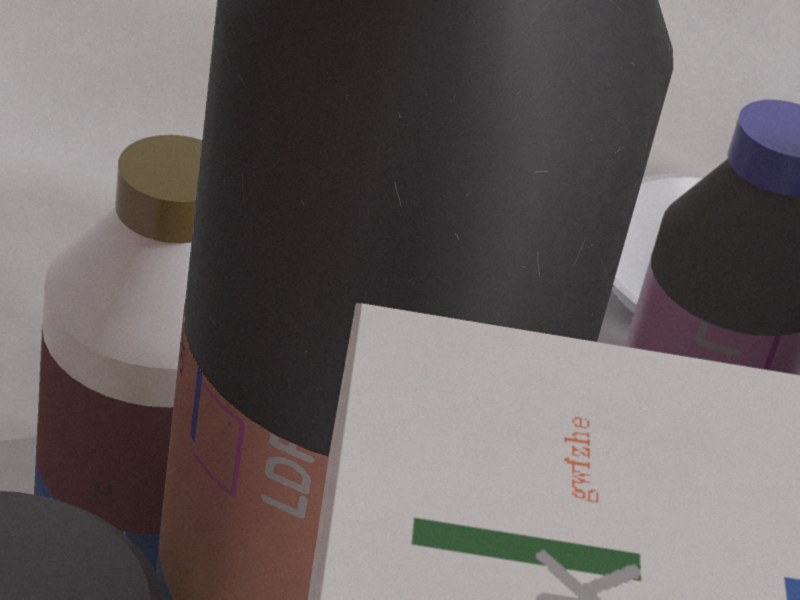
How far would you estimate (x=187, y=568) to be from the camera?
421 mm

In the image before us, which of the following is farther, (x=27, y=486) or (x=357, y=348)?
(x=27, y=486)

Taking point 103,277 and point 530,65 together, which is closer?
point 530,65

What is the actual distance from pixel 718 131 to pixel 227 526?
0.450 m

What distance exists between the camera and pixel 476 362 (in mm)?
238

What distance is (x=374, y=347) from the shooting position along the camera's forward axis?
0.237 meters

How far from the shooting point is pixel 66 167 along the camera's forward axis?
708mm

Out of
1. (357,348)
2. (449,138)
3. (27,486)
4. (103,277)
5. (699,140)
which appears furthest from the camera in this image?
(699,140)

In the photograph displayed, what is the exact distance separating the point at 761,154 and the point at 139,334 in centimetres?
18.3

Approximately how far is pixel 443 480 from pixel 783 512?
0.134ft

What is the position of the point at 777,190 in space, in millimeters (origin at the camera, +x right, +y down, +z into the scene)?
(107, -31, 540)

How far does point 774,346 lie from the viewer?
1.834 feet

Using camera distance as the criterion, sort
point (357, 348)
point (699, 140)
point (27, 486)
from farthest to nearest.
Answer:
point (699, 140), point (27, 486), point (357, 348)

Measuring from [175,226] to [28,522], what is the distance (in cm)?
9.8

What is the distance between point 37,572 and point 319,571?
0.681ft

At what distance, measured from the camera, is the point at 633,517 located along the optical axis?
22.0cm

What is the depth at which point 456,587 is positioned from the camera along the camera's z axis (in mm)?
207

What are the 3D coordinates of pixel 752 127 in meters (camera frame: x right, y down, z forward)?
(0.100, -0.049, 0.541)

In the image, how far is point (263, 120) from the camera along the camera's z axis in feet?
1.125

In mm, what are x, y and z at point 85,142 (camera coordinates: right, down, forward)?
(-120, -60, 723)

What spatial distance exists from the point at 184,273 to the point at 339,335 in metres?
0.136

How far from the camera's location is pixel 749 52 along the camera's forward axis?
85.9 cm
